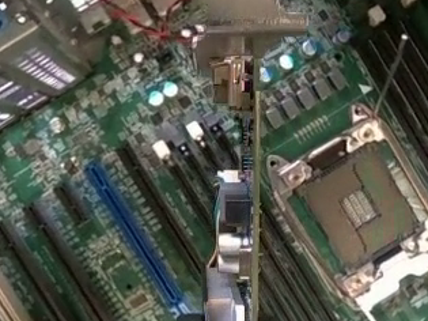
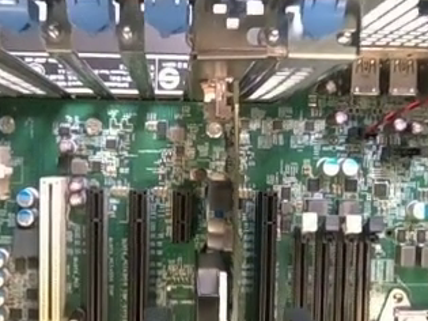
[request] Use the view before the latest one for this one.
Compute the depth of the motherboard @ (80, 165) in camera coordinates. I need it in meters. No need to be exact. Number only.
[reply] 0.30
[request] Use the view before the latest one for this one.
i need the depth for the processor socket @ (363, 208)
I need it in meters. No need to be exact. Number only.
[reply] 0.31
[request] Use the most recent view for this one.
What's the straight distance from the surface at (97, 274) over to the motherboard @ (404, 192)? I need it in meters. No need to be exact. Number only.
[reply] 0.16
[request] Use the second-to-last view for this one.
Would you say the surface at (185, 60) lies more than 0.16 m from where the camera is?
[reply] Yes
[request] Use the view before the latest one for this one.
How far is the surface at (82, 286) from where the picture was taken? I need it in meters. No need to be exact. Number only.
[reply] 0.29
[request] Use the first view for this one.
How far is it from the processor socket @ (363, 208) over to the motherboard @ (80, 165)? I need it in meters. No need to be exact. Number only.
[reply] 0.16
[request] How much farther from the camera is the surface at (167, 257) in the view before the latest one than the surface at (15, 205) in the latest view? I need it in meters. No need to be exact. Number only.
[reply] 0.05
